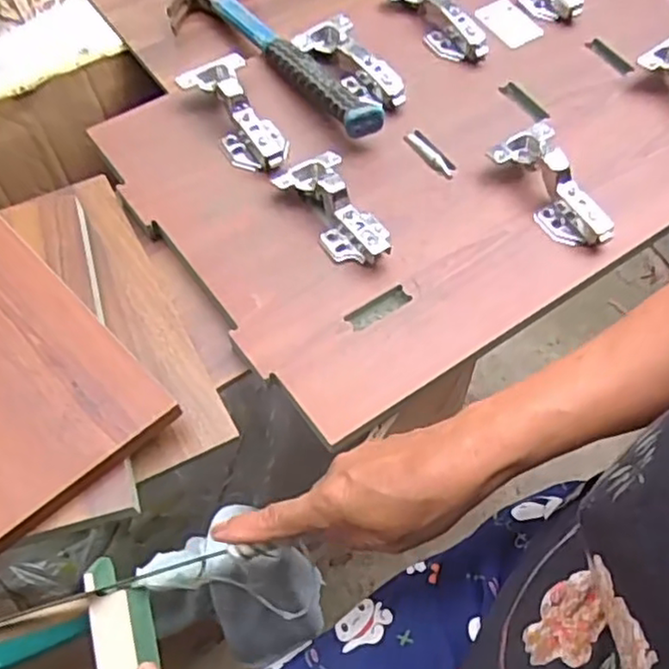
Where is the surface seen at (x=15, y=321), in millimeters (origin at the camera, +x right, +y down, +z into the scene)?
(-215, -4, 492)

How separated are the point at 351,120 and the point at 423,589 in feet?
1.219

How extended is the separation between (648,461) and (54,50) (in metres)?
1.499

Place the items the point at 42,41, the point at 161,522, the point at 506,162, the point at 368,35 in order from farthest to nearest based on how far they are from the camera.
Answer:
1. the point at 42,41
2. the point at 161,522
3. the point at 368,35
4. the point at 506,162

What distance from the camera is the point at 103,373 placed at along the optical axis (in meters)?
0.469

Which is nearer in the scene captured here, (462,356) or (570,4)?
(462,356)

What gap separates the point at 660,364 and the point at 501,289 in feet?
0.640

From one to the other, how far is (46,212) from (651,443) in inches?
18.15

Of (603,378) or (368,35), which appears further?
(368,35)

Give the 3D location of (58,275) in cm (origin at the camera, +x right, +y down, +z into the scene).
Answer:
(-19.2, -3.6, 51.1)

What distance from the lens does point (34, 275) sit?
1.668 feet

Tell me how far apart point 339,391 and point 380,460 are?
4.74 inches

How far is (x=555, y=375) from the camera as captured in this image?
37.3cm

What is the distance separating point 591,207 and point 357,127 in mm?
197

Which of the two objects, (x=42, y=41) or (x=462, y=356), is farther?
(x=42, y=41)

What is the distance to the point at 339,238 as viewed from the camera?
55.5cm

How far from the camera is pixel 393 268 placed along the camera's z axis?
1.782 feet

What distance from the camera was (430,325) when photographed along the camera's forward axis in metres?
0.520

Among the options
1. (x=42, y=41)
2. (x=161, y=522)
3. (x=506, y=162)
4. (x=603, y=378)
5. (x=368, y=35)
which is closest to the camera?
(x=603, y=378)

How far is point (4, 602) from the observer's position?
34.08 inches

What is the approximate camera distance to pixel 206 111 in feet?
2.039

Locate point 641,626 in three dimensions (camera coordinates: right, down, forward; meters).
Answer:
(0.113, 0.107, 0.230)

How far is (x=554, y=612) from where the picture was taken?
31.5cm
